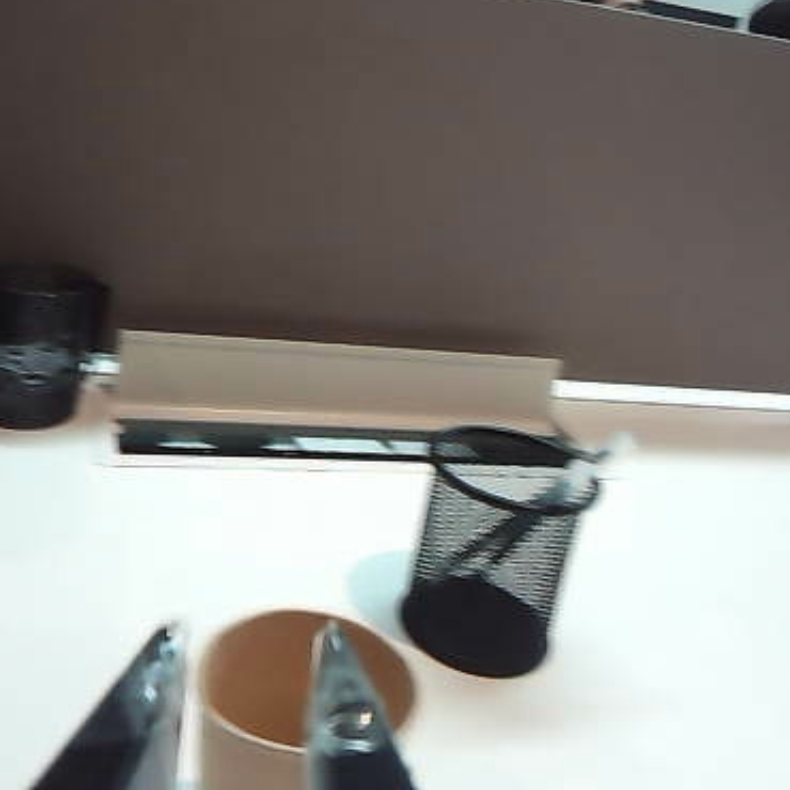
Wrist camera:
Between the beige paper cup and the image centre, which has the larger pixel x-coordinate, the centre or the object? the centre
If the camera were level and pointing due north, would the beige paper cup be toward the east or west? west
